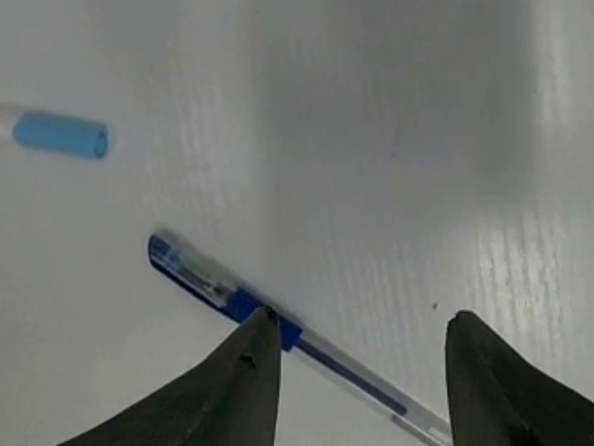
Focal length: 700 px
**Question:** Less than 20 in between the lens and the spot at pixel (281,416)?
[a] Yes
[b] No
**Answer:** [a] Yes

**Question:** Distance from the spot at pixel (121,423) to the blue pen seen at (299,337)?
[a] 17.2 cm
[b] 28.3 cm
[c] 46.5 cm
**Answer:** [a] 17.2 cm

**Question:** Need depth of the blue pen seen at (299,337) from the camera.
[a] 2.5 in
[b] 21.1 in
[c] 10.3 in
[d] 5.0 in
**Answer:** [c] 10.3 in

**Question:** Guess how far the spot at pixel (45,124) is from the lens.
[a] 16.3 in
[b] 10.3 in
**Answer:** [b] 10.3 in

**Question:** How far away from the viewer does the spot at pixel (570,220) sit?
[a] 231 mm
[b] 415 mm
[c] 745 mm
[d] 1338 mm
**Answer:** [a] 231 mm

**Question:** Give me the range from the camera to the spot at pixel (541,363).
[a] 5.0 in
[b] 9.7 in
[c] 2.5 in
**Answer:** [b] 9.7 in

